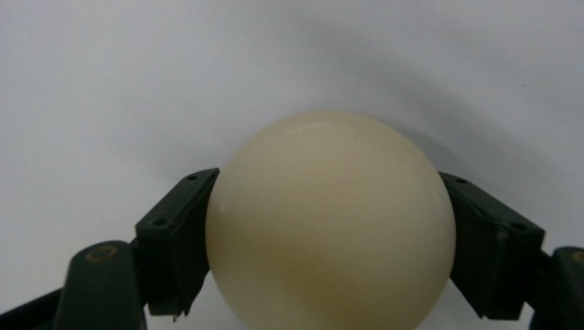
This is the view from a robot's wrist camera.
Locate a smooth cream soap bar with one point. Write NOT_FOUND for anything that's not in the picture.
<331, 220>
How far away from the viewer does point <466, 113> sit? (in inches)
4.0 inches
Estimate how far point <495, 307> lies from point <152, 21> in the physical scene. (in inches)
5.3 inches
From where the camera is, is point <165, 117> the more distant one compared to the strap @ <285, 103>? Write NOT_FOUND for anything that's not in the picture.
NOT_FOUND
